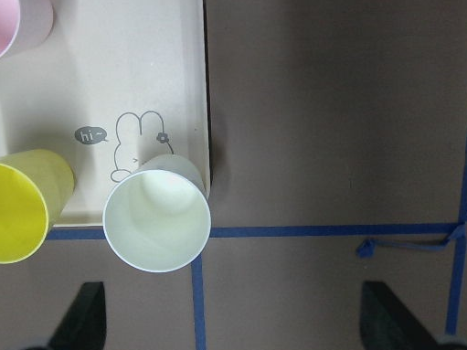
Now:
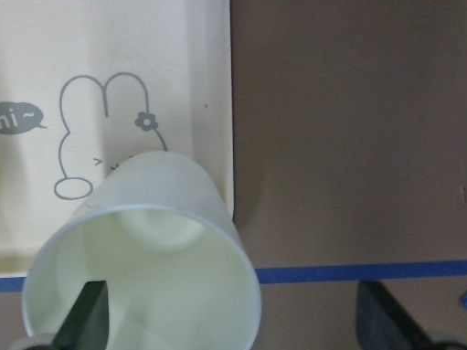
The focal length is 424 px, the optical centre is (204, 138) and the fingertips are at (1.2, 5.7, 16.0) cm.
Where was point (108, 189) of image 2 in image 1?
[140, 170]
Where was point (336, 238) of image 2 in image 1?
[274, 209]
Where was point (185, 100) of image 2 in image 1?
[184, 126]
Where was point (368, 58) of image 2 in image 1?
[285, 104]
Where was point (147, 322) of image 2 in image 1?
[161, 242]
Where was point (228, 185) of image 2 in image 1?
[207, 175]
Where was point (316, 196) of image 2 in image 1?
[260, 184]
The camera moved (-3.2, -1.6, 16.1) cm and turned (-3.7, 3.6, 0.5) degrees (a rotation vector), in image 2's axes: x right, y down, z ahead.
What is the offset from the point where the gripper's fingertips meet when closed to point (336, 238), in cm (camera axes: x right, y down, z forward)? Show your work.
Match in image 1: (274, 209)
Lens distortion: small
With the camera's turn undone = (274, 209) rotated by (3.7, -3.6, -0.5) degrees = (247, 180)
Disparity in x = 247 - 336 = -89 px
Pixels from centre = 247 - 204 = 43 px
Depth = (focal length * move right - pixels from centre * move ahead) / disparity = (424 * (-3.2) - 43 * 16.1) / (-89) = (-1356.8 - 692.3) / (-89) = -2049.1 / (-89) = 23.0 cm
Right of the camera = (x - centre x) * depth / focal length = (336 - 204) * 23.0 / 424 = 7.2 cm
Down from the camera = (y - centre y) * depth / focal length = (238 - 138) * 23.0 / 424 = 5.4 cm
Offset = (right, down, depth) - fingertips = (7.2, 5.4, 23.0) - (1.2, 5.7, 16.0) = (6.0, -0.3, 7.0) cm
Would closing now pinch that exact spot? no
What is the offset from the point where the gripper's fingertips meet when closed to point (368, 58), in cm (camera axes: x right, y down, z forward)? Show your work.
Match in image 1: (285, 104)
Lens distortion: small
With the camera's turn undone = (285, 104) rotated by (3.7, -3.6, -0.5) degrees = (258, 76)
Disparity in x = 258 - 368 = -110 px
Pixels from centre = 258 - 204 = 54 px
Depth = (focal length * move right - pixels from centre * move ahead) / disparity = (424 * (-3.2) - 54 * 16.1) / (-110) = (-1356.8 - 869.4) / (-110) = -2226.2 / (-110) = 20.2 cm
Right of the camera = (x - centre x) * depth / focal length = (368 - 204) * 20.2 / 424 = 7.8 cm
Down from the camera = (y - centre y) * depth / focal length = (58 - 138) * 20.2 / 424 = -3.8 cm
Offset = (right, down, depth) - fingertips = (7.8, -3.8, 20.2) - (1.2, 5.7, 16.0) = (6.6, -9.5, 4.2) cm
Would closing now pinch that exact spot? no
